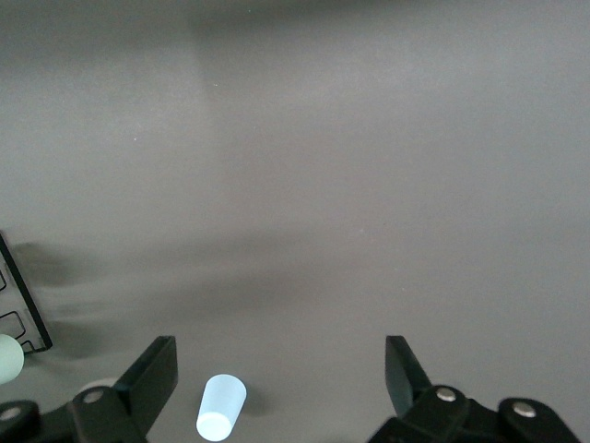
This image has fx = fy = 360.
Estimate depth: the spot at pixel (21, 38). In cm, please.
50.4 centimeters
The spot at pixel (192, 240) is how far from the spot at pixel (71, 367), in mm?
347 millimeters
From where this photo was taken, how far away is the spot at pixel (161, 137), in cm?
53.6 centimeters
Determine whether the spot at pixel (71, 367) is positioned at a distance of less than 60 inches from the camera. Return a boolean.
True
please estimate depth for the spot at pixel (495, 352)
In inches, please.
24.4 inches
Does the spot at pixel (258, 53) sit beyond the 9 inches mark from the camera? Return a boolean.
True
